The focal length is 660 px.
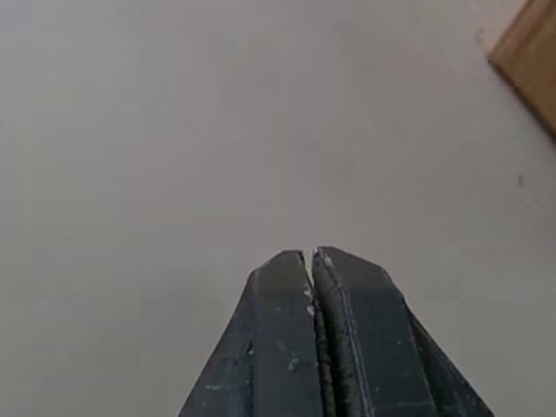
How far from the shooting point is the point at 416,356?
0.07m

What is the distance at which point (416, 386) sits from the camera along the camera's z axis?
0.213ft

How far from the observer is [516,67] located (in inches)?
6.19

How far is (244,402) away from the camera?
0.216 ft

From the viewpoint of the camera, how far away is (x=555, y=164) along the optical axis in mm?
153

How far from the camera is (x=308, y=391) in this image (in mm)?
64

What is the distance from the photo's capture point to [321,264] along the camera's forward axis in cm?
8.6

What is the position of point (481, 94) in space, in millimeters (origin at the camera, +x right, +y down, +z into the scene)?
(48, -27, 157)

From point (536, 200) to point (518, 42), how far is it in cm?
3.8

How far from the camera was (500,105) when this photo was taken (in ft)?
0.51

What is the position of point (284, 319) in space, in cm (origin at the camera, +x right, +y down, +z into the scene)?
(0.1, 1.2, 7.2)

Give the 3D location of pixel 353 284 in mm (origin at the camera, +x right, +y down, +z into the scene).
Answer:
(9, 9, 77)

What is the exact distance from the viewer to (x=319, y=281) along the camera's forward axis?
8.2cm
